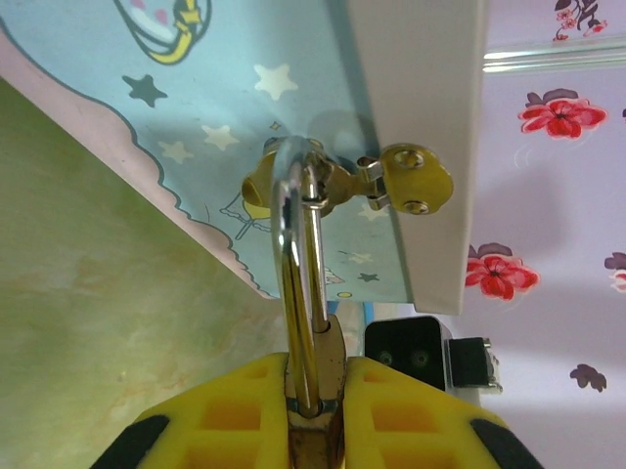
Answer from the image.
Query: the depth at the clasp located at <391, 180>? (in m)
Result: Around 0.070 metres
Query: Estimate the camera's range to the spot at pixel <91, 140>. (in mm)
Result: Around 77 millimetres
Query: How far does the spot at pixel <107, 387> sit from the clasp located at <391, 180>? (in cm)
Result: Around 9.2 centimetres
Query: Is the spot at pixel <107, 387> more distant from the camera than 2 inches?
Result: Yes
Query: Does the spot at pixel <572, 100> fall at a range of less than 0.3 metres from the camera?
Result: No
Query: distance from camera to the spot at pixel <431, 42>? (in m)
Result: Around 0.047 metres
